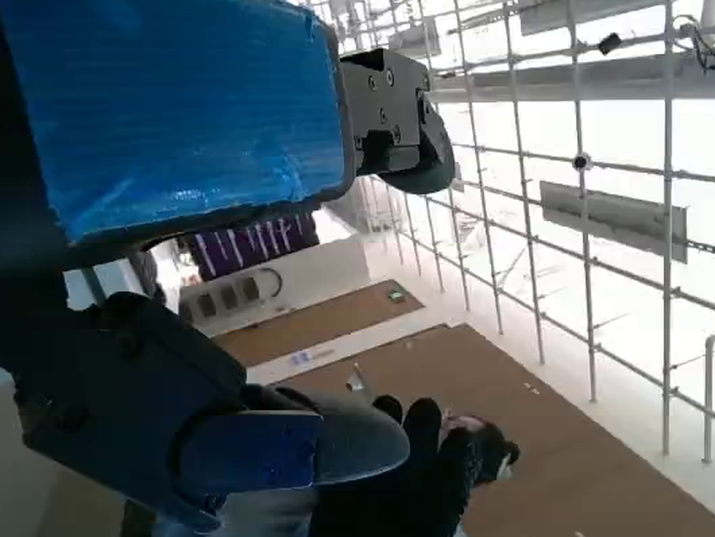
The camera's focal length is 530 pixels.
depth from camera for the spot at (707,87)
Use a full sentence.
The camera sees the spot at (707,87) at a depth of 227 centimetres.

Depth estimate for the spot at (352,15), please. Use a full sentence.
Looking through the camera, the spot at (352,15) is about 496 centimetres away.

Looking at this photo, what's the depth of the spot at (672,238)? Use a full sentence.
The camera sees the spot at (672,238) at a depth of 276 centimetres.

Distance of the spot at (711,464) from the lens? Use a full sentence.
The camera's distance to the spot at (711,464) comes out to 257 centimetres.

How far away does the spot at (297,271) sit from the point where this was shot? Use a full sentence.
The photo places the spot at (297,271) at a depth of 533 centimetres.

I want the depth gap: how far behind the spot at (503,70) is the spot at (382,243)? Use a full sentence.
With the spot at (503,70) set to zero depth, the spot at (382,243) sits at 223 centimetres.

